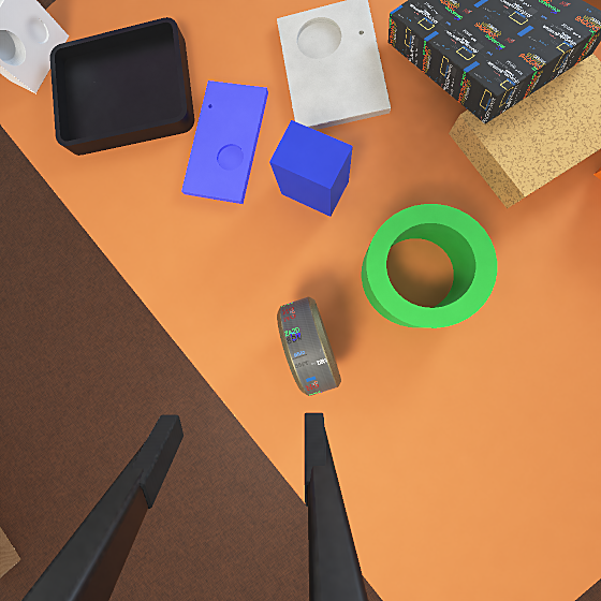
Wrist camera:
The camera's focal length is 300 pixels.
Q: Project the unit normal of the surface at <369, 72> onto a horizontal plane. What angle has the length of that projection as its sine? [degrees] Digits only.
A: 0
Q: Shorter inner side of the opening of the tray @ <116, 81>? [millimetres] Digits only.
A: 119
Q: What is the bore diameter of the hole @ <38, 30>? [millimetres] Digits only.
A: 23
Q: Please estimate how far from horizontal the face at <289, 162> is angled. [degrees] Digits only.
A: 1
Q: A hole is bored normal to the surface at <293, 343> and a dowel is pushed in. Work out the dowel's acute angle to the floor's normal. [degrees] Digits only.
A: 8
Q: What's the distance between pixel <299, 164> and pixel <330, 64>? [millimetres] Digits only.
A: 160
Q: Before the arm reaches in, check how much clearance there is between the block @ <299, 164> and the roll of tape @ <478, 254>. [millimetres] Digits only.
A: 53
